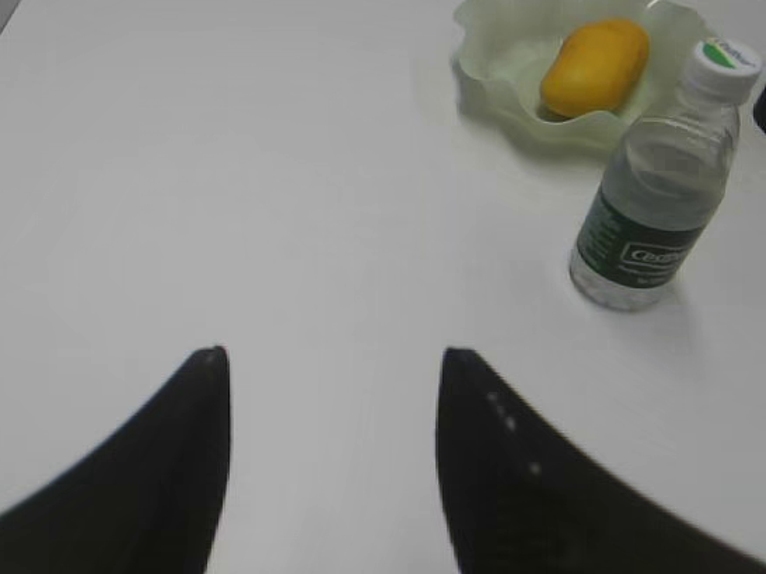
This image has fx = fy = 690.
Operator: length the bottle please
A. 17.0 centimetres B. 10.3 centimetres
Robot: A
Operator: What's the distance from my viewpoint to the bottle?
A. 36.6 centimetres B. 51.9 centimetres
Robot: A
